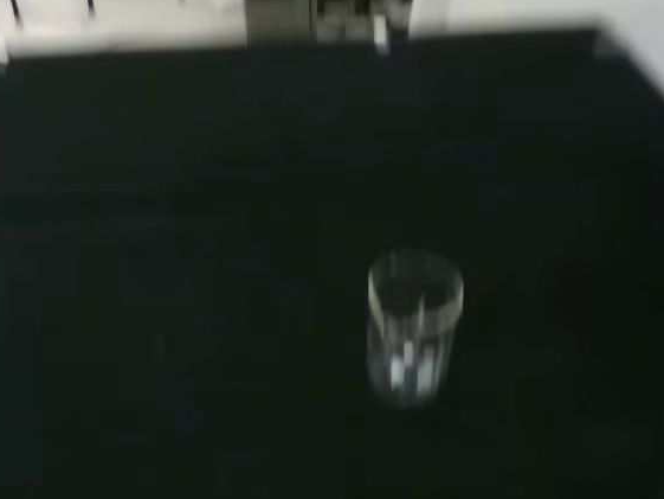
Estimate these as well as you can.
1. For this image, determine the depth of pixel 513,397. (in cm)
Approximately 56.9 cm
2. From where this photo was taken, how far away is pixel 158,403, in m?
Approximately 0.559 m
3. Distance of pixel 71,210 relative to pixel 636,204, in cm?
Approximately 56.8 cm
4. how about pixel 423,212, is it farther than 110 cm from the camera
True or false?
False
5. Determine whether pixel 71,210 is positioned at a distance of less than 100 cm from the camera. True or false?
True
